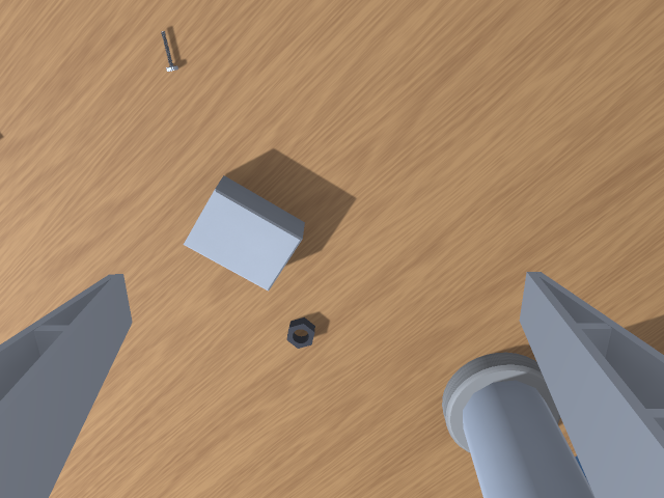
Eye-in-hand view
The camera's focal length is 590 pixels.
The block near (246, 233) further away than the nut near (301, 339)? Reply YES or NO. NO
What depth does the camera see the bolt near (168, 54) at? around 373mm
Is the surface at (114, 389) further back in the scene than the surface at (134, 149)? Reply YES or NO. YES
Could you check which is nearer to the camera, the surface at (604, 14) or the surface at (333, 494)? the surface at (604, 14)
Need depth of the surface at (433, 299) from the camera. around 443mm
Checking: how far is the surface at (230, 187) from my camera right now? around 395mm
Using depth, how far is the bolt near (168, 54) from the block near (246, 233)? around 122mm
